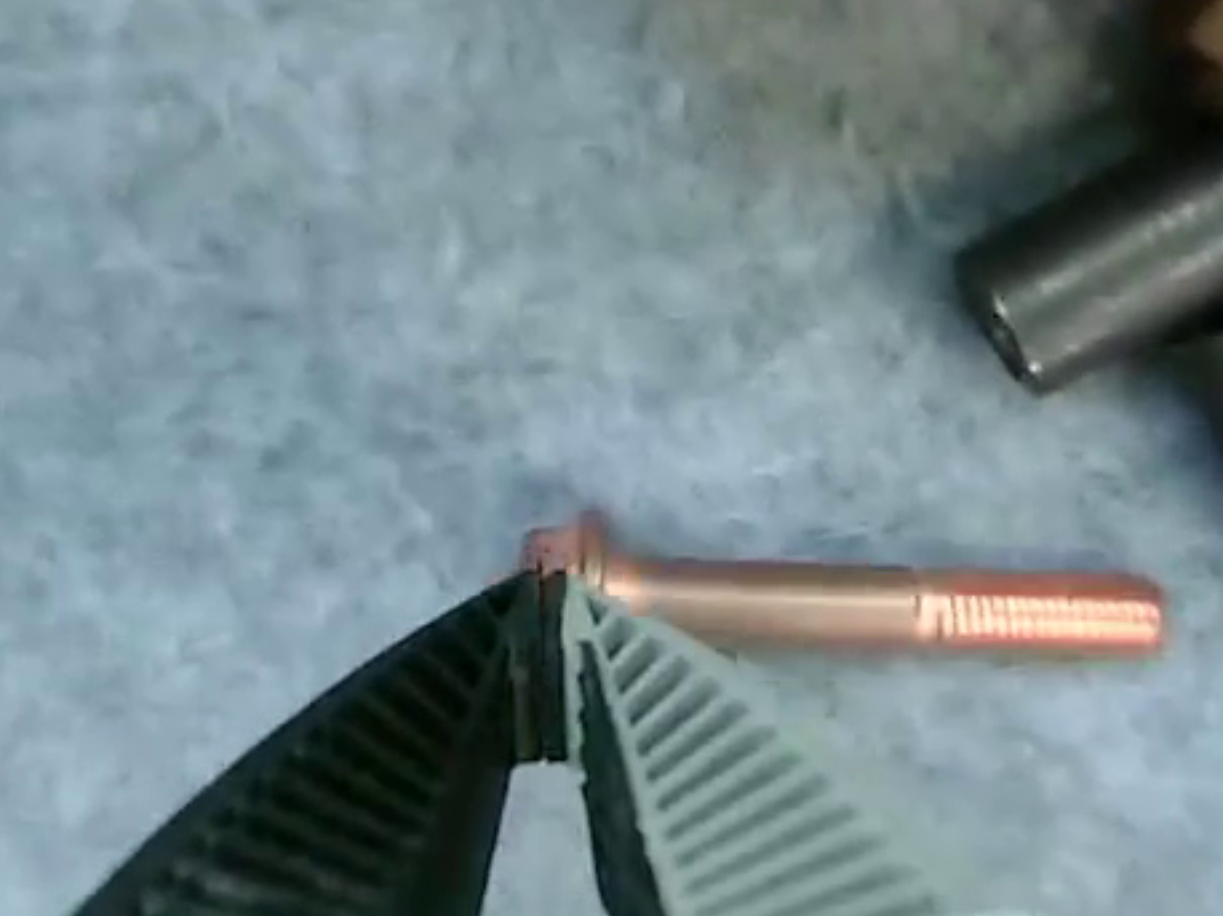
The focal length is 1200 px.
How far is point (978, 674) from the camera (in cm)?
14.6
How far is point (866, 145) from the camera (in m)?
0.13
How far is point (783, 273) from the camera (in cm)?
13.2
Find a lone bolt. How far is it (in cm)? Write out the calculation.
Pixel: (877, 610)
Endpoints: (530, 564), (1165, 635)
Apparent size = √((1165 - 530)² + (635 - 564)²) = 639 px
Physical size ≈ 7.3 cm
Depth = focal length × physical size / apparent size = 1200 × 7.3 / 639 = 13.7 cm
